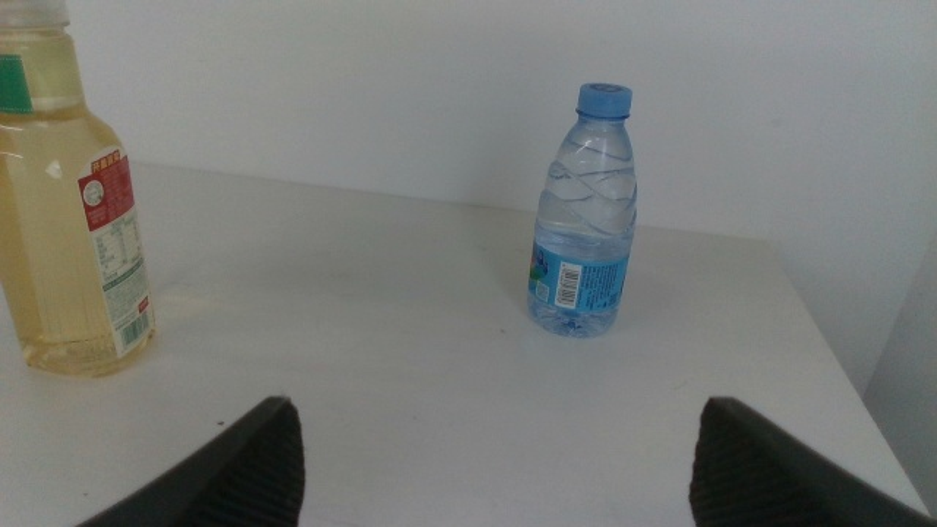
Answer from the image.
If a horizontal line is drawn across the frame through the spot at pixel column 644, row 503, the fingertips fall above it.
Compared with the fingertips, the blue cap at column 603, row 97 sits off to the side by 7 cm to the right.
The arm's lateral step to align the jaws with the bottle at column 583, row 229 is 7 cm to the right.
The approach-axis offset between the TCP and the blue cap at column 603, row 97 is 29 cm.
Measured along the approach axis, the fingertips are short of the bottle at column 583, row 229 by 31 cm.
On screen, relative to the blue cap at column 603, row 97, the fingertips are lower.
